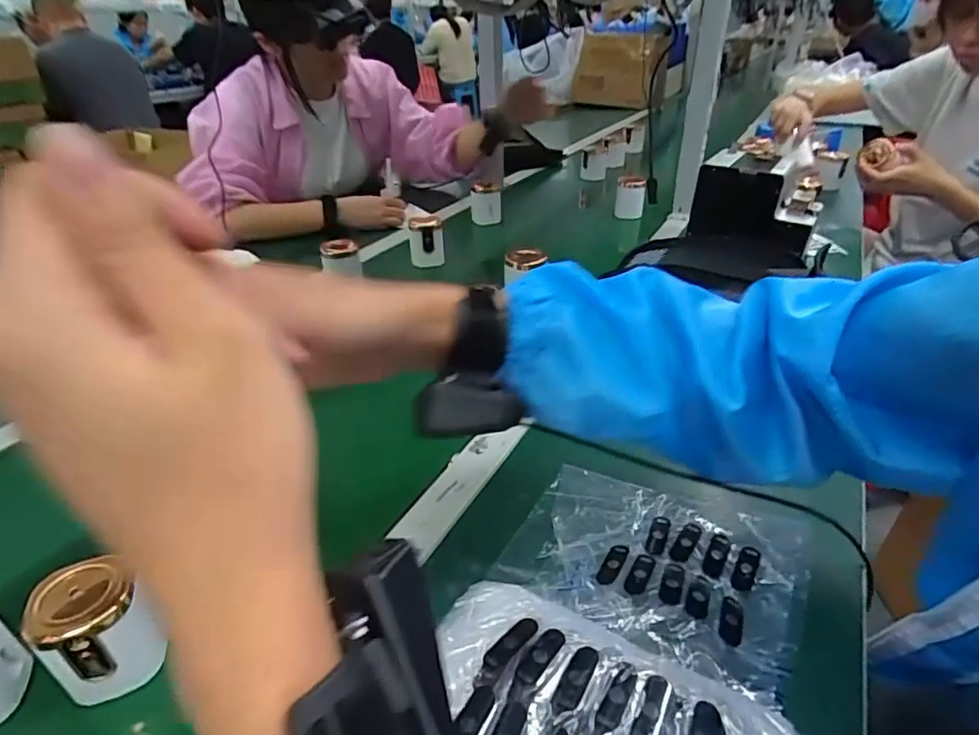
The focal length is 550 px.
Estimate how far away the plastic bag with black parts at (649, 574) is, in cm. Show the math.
Edges: (534, 505), (803, 629)
Real size: about 22.3 cm
Size in pixels = sqrt((803 - 534)^2 + (629 - 505)^2) = 296 px
Distance from the camera = focal length * real size / size in pixels = 550 * 22.3 / 296 = 41.4 cm
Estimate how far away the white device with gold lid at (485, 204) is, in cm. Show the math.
Edges: (485, 183), (485, 226)
Real size: about 8.7 cm
Size in pixels = 226 - 183 = 43 px
Distance from the camera = focal length * real size / size in pixels = 550 * 8.7 / 43 = 111.3 cm
